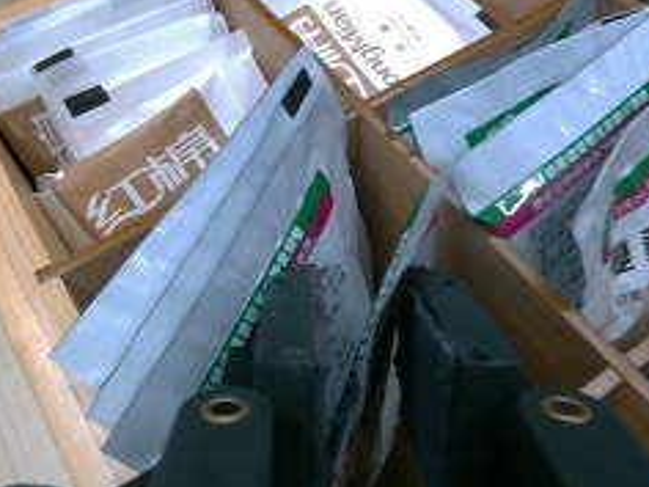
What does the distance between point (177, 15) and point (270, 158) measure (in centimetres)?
7.3

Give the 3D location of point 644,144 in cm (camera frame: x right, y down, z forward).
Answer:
(5.8, -1.8, 11.1)

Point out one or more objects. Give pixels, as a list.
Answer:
- silver packet [419, 240]

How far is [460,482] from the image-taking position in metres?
0.07

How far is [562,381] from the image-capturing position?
10.5cm

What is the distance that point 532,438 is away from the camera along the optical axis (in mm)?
62

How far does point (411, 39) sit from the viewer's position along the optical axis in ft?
0.56

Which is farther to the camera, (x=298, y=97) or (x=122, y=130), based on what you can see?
(x=122, y=130)

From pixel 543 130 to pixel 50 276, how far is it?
0.302ft

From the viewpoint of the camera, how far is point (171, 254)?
0.302 feet

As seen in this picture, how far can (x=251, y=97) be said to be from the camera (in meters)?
0.15

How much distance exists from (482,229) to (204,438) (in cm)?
6.5

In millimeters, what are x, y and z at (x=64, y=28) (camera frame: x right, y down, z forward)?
(-62, -51, 143)

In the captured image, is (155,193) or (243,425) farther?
(155,193)

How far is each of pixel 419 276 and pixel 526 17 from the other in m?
0.08

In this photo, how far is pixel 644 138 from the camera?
11.0cm

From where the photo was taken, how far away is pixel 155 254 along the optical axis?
0.303 ft

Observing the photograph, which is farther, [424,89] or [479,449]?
[424,89]
